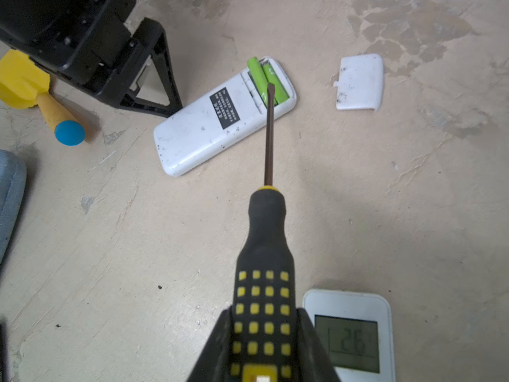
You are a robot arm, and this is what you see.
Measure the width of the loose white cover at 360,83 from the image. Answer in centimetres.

My estimate is 3.8 cm.

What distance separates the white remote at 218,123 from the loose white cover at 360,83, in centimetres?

Around 12.4 cm.

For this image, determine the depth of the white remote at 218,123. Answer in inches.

Roughly 8.0 in from the viewpoint.

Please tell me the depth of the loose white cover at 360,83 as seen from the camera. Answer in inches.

Estimated at 7.6 in.

